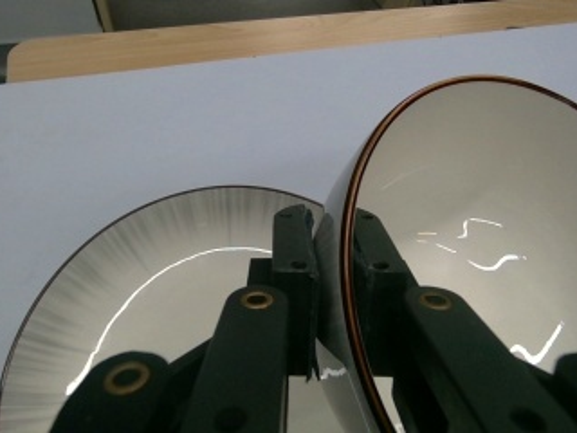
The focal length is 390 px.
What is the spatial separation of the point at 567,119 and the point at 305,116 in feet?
0.72

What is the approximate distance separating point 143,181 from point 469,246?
0.649ft

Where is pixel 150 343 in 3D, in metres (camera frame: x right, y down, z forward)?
(-0.067, 0.061, 0.188)

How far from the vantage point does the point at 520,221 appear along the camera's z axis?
10.8 centimetres

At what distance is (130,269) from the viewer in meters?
0.20

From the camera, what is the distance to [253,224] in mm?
217

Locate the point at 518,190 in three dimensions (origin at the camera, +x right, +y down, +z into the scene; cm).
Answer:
(6.1, -0.7, 10.4)

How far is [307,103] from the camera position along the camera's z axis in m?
0.31

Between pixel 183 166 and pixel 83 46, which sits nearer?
pixel 183 166

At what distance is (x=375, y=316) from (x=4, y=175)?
0.26 metres

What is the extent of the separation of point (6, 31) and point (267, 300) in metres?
1.47

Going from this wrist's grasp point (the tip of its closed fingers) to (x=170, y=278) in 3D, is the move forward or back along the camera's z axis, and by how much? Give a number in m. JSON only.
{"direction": "forward", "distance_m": 0.091}

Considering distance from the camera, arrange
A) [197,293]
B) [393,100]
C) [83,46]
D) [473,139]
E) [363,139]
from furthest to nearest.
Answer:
[83,46]
[393,100]
[363,139]
[197,293]
[473,139]

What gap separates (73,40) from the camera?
0.36m

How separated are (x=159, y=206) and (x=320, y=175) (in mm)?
113

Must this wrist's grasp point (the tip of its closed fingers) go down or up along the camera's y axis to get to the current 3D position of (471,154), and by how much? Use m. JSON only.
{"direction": "up", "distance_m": 0.024}

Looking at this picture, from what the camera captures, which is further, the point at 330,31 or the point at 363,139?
the point at 330,31

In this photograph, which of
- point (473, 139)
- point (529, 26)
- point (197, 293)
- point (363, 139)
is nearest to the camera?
point (473, 139)

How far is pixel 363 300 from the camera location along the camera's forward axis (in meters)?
0.07

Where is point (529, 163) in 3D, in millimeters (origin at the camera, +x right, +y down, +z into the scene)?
(62, -14, 101)

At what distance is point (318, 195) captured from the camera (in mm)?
258

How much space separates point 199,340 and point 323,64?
0.26 m

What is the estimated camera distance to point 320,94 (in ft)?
1.05

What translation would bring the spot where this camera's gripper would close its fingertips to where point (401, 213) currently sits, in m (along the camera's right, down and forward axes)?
(0.028, -0.008, 0.013)

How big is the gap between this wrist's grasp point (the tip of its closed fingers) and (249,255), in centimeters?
10.7

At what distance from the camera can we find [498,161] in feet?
0.34

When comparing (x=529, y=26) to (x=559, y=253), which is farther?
(x=529, y=26)
